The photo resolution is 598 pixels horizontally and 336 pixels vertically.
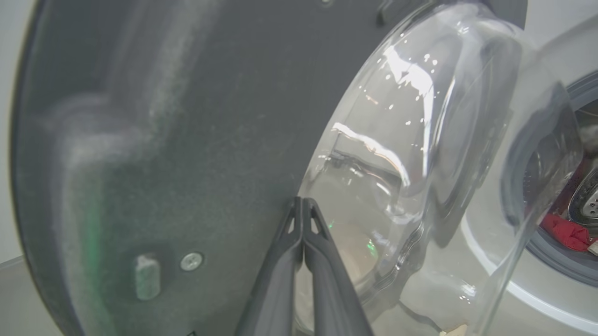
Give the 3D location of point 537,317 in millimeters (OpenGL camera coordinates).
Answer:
(376, -222, -338)

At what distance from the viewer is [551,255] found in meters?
0.318

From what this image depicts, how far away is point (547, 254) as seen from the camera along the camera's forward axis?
1.054 feet

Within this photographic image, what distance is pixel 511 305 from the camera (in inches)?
13.95

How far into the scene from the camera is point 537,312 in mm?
339

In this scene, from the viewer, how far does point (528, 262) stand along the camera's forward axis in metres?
0.342

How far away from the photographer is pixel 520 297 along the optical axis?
1.148 ft

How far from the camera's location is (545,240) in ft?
1.048

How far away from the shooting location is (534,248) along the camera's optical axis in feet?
1.088

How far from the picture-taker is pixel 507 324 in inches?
14.12
